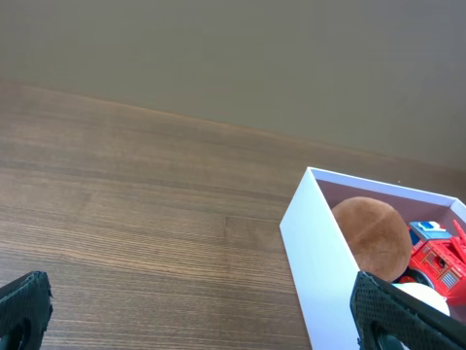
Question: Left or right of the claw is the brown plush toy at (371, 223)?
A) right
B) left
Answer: A

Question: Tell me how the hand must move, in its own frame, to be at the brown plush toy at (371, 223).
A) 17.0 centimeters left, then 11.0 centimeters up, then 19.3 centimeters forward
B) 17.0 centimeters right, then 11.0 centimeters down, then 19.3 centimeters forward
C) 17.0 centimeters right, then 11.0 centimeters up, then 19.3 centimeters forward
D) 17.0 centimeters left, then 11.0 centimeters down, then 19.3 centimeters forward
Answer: B

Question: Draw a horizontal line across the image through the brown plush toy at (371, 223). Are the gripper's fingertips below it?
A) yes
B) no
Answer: A

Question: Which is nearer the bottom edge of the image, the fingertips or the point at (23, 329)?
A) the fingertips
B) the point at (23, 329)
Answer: B

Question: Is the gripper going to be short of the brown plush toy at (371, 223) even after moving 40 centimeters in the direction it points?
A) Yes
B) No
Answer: B

